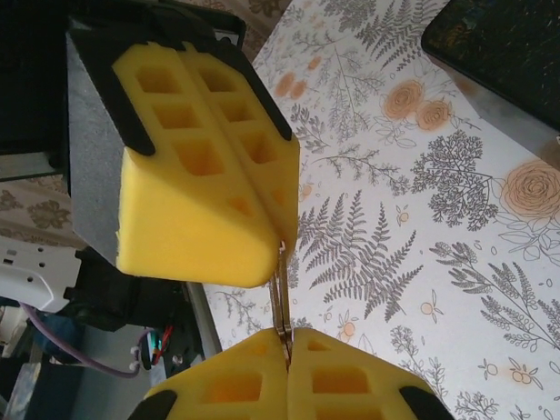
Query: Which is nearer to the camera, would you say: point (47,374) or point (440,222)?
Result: point (440,222)
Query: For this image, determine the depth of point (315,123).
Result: approximately 41.3 centimeters
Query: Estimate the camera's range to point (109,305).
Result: approximately 41.1 centimeters
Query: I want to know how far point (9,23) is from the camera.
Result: approximately 8.7 centimeters
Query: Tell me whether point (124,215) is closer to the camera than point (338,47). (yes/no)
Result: yes
